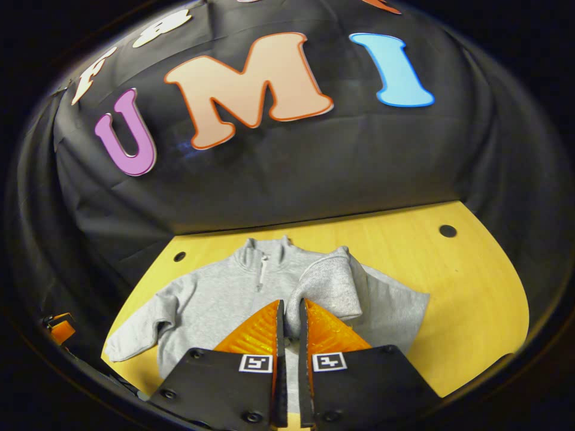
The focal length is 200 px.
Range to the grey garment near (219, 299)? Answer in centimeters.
40.0
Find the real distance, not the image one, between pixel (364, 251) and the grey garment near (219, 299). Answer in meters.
0.375
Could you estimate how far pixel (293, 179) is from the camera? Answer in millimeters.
493
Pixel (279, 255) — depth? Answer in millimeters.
476
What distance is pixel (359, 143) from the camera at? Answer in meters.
0.425
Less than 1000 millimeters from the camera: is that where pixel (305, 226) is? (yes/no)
yes
